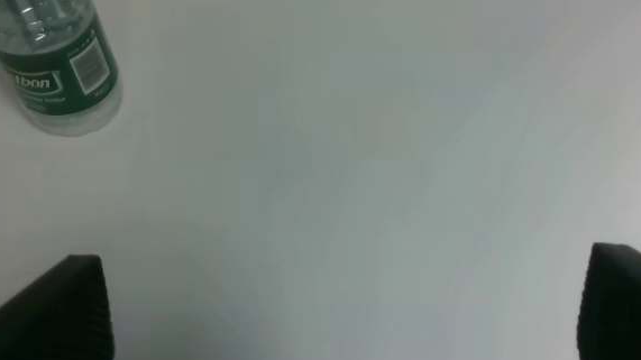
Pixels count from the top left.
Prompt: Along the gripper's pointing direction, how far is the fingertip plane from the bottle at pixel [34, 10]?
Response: I'd say 23.6 centimetres.

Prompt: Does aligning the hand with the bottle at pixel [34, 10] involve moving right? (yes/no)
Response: no

